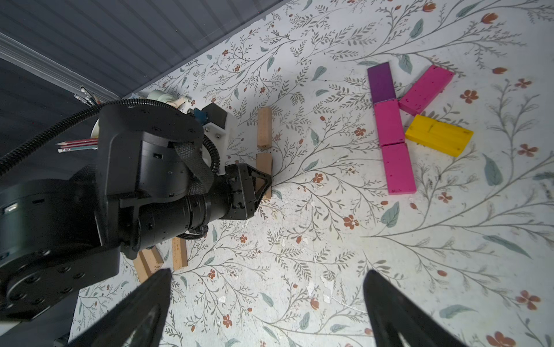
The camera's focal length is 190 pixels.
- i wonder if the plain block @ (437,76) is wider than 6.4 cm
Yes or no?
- No
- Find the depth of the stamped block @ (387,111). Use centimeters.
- About 27 cm.
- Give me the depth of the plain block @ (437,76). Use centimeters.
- Depth: 25 cm.
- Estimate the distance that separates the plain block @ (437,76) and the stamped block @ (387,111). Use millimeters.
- 69 mm
